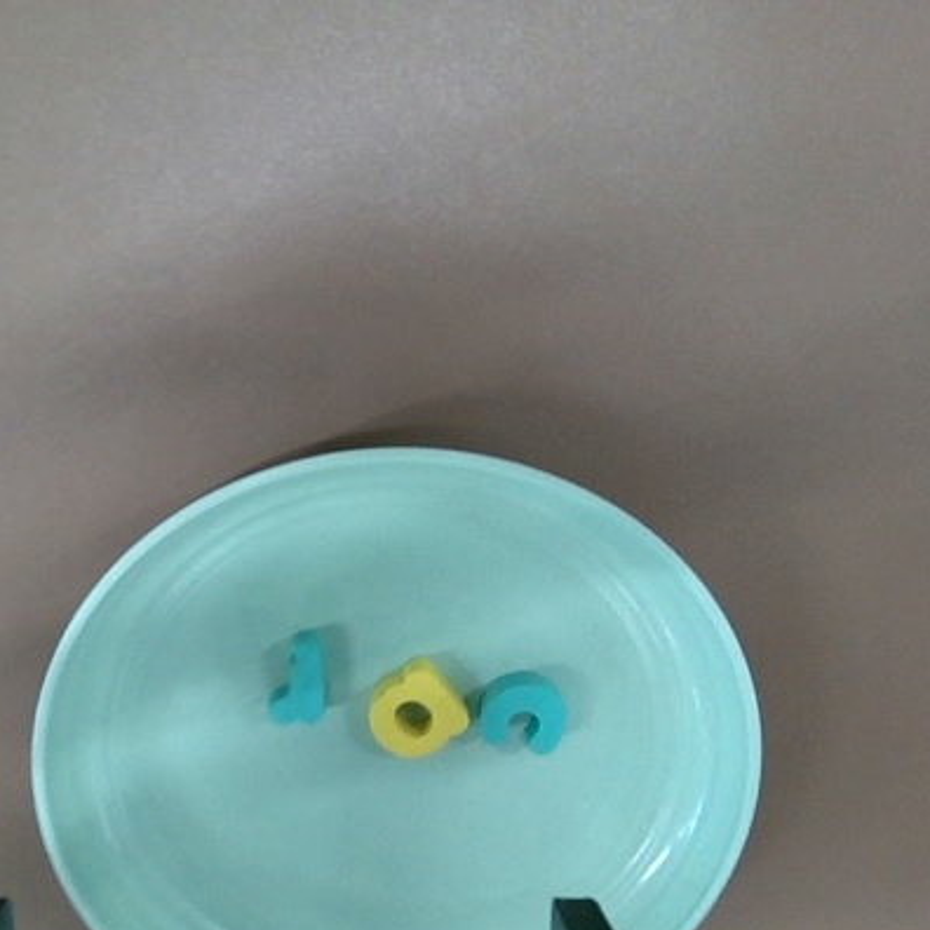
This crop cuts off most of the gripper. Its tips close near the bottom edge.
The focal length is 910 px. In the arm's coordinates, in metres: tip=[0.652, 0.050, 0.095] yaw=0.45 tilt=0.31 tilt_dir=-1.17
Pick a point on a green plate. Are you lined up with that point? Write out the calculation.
Green plate: at (292, 905)
Where the gripper would land: (309, 675)
Gap right in the picture ≈ -0.008 m
Gap up in the picture ≈ -0.082 m
Picture right, in the arm's axes = (cos(yaw), sin(yaw)) = (cos(0.45), sin(0.45)) = (0.900, 0.435)
Picture up, in the arm's axes = (-sin(yaw), cos(yaw)) = (-0.435, 0.900)
Move = gap right × picture right + gap up × picture up = -0.008 × (0.900, 0.435) + (-0.082) × (-0.435, 0.900) = (0.028, -0.077) m
Target = tip + move = (0.652, 0.050) + (0.028, -0.077) = (0.680, -0.027) m
Length of the move = √(0.028² + (-0.077)²) = 0.082 m
Lined up (within 0.02 m)? 0.082 ≥ 0.02, so no
